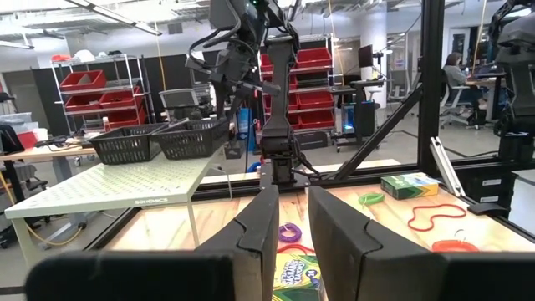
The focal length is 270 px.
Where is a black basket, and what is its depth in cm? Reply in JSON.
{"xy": [194, 138], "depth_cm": 47.4}
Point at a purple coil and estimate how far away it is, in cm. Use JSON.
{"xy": [290, 227], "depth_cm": 50.8}
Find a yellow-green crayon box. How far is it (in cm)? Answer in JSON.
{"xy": [298, 284], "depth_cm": 33.9}
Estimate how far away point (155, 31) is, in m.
4.307
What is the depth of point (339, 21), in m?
4.223
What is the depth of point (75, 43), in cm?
437.8
